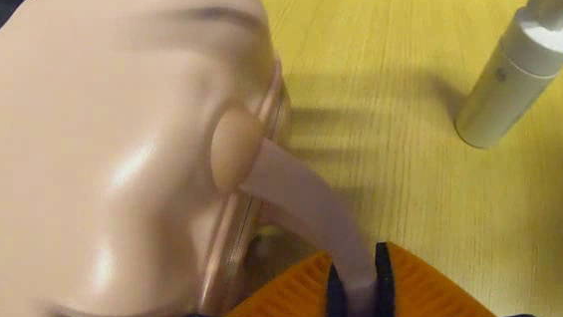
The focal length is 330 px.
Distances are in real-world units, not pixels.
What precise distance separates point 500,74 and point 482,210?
0.122 meters

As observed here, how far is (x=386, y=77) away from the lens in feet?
0.932

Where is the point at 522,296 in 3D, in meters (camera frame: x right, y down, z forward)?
(0.168, 0.135, 0.177)

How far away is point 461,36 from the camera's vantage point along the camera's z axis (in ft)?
0.963

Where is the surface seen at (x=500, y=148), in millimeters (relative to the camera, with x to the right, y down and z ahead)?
(186, -4, 232)

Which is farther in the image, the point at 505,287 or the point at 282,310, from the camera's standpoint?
the point at 505,287

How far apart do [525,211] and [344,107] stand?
189 mm

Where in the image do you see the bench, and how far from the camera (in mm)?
(403, 37), 303 mm

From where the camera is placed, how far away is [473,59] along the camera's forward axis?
0.911 ft

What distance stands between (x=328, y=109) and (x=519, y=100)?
0.525ft

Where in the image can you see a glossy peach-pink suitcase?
[95, 167]

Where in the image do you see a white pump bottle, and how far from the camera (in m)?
(522, 58), 0.143 m

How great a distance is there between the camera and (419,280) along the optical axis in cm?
11.0

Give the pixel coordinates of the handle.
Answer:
(309, 206)

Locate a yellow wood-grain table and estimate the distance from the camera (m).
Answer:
[543, 217], 0.198 m

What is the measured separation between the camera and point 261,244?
9.03 inches

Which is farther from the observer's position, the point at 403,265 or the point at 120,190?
the point at 403,265

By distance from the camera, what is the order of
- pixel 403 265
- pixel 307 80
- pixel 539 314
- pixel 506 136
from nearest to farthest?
pixel 403 265
pixel 539 314
pixel 506 136
pixel 307 80

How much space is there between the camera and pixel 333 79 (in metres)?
0.293

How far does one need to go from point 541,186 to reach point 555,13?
0.572 ft

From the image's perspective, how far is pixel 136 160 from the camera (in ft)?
0.322

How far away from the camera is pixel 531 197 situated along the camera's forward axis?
0.683 feet
